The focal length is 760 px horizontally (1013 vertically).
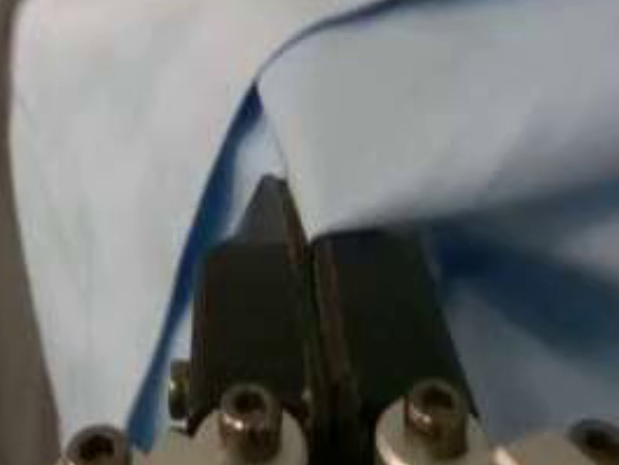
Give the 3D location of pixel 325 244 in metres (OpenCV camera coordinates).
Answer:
(0.003, 0.001, 0.132)

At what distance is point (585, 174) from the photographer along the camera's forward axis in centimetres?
15.5

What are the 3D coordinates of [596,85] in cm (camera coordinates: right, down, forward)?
(5.6, -2.2, 15.6)

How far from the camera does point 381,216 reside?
0.468 feet

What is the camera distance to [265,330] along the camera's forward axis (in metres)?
0.110

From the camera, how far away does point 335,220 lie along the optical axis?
0.139 m

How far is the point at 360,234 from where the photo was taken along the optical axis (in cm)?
13.5

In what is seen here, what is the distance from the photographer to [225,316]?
0.113 m

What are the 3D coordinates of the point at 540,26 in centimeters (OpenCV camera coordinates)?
(4.7, -3.2, 16.3)

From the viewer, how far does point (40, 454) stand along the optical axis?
27.6cm

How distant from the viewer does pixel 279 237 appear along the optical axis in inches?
5.22

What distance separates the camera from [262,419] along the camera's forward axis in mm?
92
